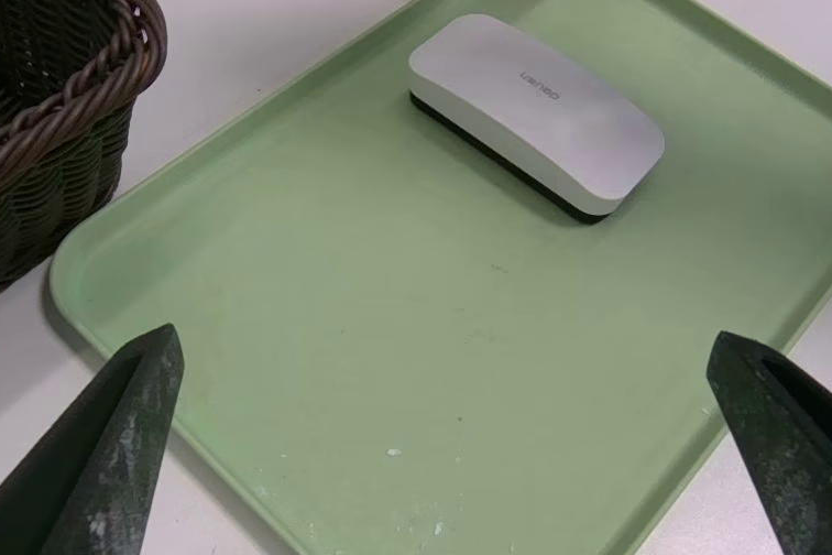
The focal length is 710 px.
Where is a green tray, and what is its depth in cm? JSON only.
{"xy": [450, 412], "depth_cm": 30.3}
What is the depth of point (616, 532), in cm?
28.6
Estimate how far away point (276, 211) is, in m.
0.34
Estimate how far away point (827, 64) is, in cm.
41.5
